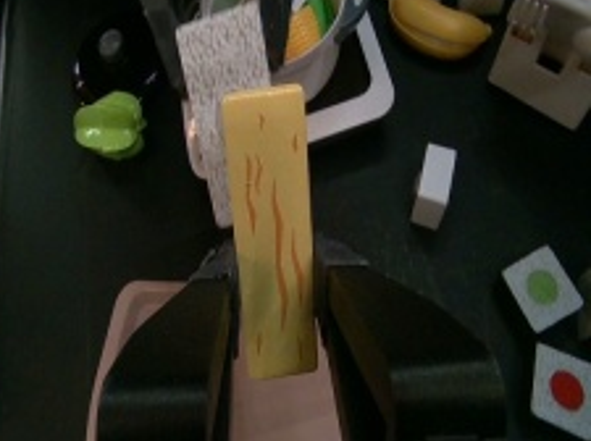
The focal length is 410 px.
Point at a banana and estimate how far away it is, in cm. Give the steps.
Location: (434, 30)
Edge pixels: (390, 8), (476, 46)
Size in the image = sqrt((476 - 390)^2 + (46 - 8)^2) = 94 px
Physical size: about 8.3 cm
Distance from the camera = focal length * physical size / size in the image = 410 * 8.3 / 94 = 36.2 cm
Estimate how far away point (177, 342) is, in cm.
8.4
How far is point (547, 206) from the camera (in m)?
0.33
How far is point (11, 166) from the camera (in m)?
0.45
